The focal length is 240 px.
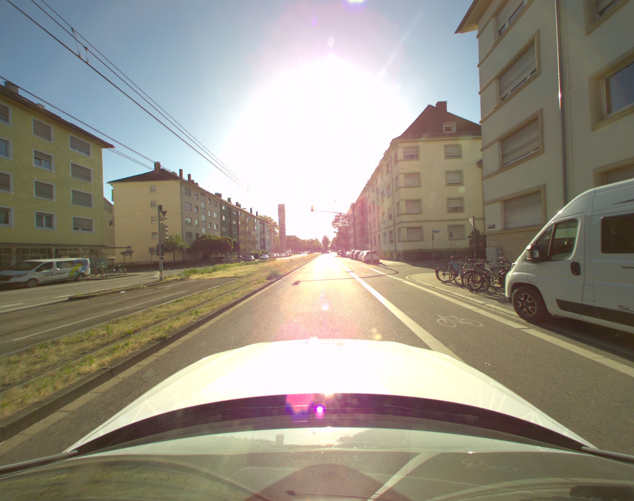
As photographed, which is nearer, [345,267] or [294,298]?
[294,298]

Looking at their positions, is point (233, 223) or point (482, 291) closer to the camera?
point (482, 291)

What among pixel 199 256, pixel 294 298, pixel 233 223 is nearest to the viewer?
pixel 294 298

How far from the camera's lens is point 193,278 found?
1521cm

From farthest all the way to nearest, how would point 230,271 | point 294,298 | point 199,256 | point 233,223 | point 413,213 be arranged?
point 233,223 → point 199,256 → point 413,213 → point 230,271 → point 294,298

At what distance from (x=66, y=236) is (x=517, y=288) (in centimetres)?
3540

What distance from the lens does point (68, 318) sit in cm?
643

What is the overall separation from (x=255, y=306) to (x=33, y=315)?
21.2 ft

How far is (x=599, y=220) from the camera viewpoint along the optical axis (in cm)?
354

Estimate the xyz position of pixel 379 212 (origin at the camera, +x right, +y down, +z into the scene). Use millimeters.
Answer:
(9382, -5777, 38297)

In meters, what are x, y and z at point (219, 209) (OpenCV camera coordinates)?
(-25.38, -9.64, 58.83)

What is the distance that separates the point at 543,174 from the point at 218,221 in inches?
2344

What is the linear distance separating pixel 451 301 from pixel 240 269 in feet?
63.6

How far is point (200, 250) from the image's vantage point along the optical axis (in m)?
43.0

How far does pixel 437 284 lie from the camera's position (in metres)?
9.57

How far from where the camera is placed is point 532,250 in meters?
4.58

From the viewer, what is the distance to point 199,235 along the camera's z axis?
49251 mm

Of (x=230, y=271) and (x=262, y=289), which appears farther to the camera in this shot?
(x=230, y=271)

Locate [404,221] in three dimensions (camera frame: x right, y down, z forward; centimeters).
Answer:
(961, -320, 2733)

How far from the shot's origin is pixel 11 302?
34.1 ft

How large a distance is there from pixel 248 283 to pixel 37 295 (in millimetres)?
11325

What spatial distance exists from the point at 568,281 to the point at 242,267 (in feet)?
81.0

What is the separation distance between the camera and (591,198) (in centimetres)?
367
